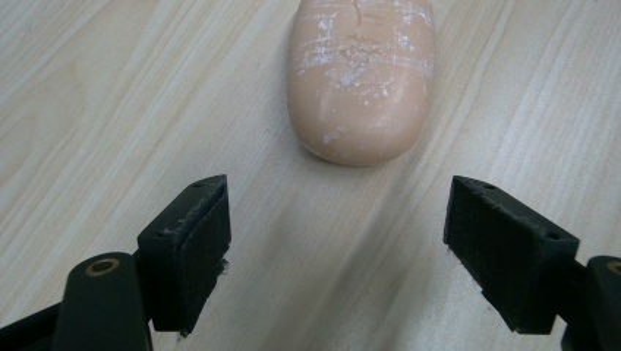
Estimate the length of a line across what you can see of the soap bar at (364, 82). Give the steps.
Actual span ≈ 5.4 cm
Opposite edges: (287, 82), (431, 82)
Span in the image = 431 - 287 = 144 px
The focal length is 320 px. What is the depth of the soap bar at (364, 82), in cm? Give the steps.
Distance = focal length × actual span / span in the image = 320 × 5.4 / 144 = 12.0 cm
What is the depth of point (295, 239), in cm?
13.0
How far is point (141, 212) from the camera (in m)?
0.14
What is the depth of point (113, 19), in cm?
15.9
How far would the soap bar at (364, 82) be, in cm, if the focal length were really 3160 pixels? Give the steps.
Distance = focal length × actual span / span in the image = 3160 × 5.4 / 144 = 118.5 cm
